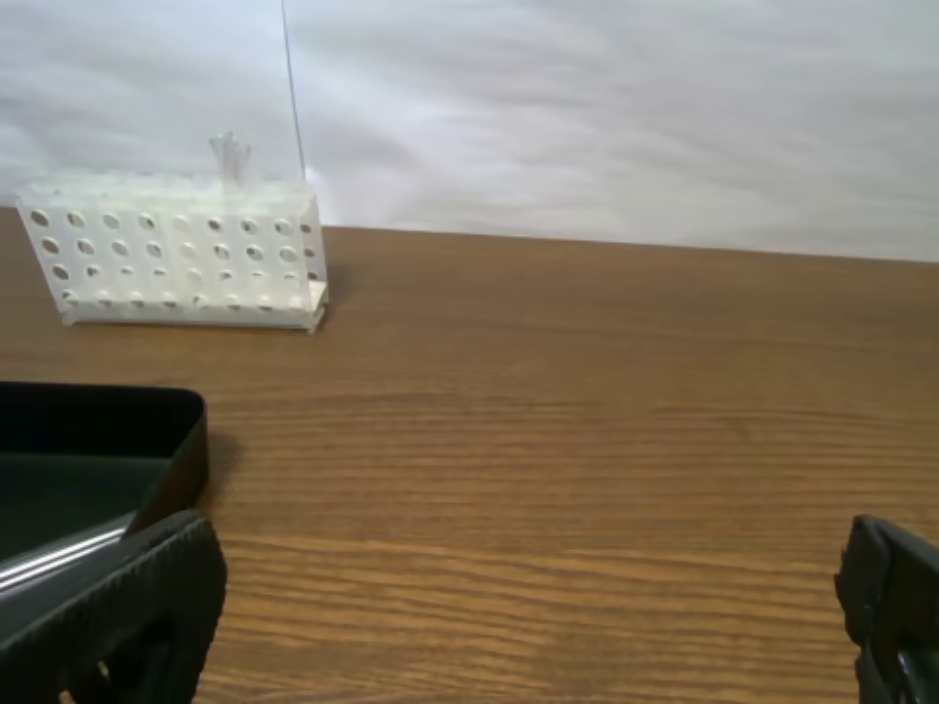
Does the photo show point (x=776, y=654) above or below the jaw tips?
Point (x=776, y=654) appears below the jaw tips in the photo.
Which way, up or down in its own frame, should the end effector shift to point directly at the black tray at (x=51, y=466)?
To aim directly at the black tray at (x=51, y=466), the end effector must shift, in its own frame, down.
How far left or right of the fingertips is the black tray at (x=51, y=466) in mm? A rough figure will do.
The sideways correction needed to align the end effector with the black tray is 255 mm to the left.
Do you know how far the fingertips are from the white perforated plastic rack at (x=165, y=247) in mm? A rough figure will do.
The separation between the fingertips and the white perforated plastic rack measures 430 mm.
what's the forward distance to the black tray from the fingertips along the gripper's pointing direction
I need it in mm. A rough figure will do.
The gripper's remaining advance to be level with the black tray is 189 mm.
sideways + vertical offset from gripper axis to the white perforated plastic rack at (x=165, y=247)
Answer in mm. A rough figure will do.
To center the white perforated plastic rack at (x=165, y=247) on the tool axis, the gripper moves 255 mm to the left and 66 mm down.
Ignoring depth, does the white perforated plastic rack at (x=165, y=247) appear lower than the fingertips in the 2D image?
No.
